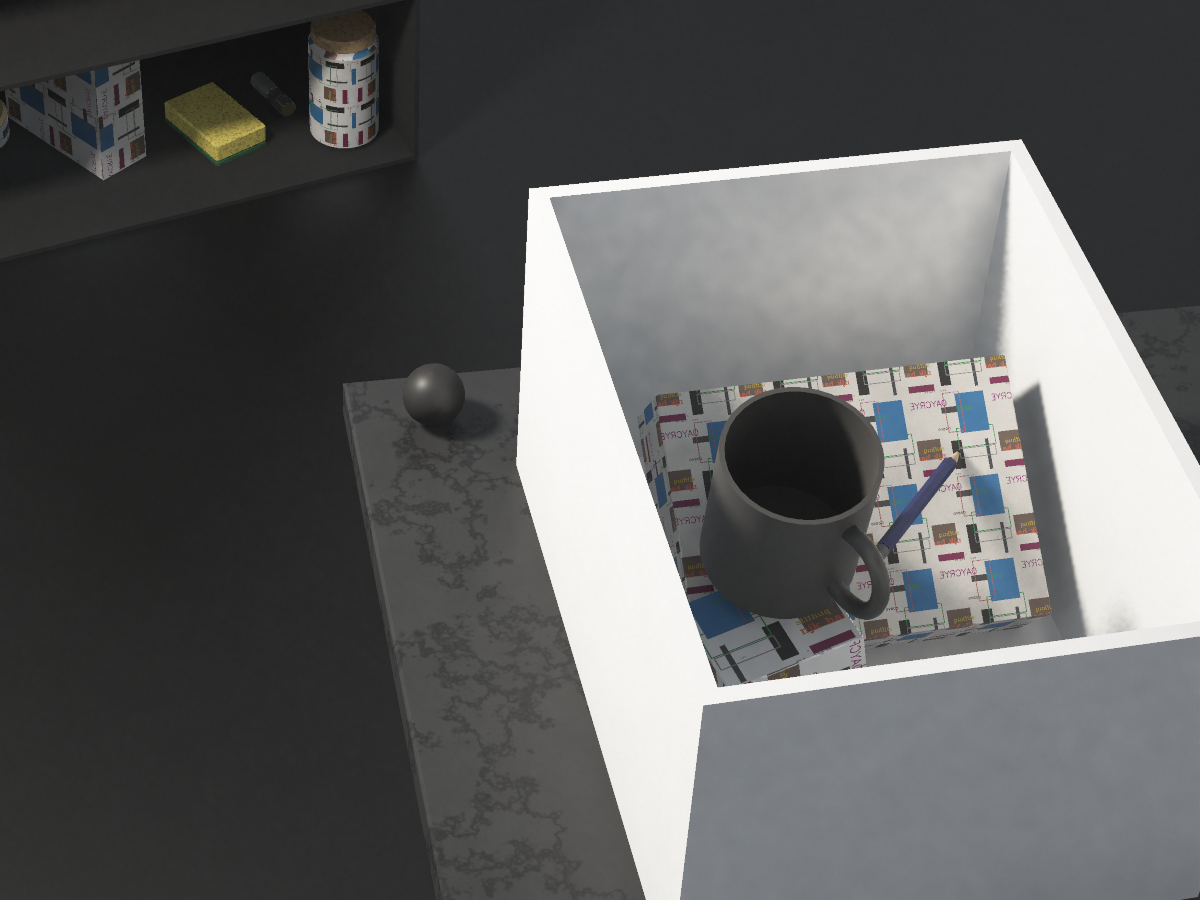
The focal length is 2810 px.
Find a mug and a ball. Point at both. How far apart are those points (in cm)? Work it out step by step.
Mug: at (801, 479), depth: about 158.7 cm
Ball: at (433, 394), depth: about 176.1 cm
Difference across the image: about 22.4 cm
Depth difference = 176.1 - 158.7 = 17.4 cm
Straight-line distance = sqrt(difference across the image^2 + depth difference^2) = sqrt(22.4^2 + 17.4^2) = 28.4 cm
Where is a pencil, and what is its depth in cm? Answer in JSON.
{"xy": [917, 504], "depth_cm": 158.8}
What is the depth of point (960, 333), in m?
1.763
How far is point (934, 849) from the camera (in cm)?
146.0
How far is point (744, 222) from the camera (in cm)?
165.8
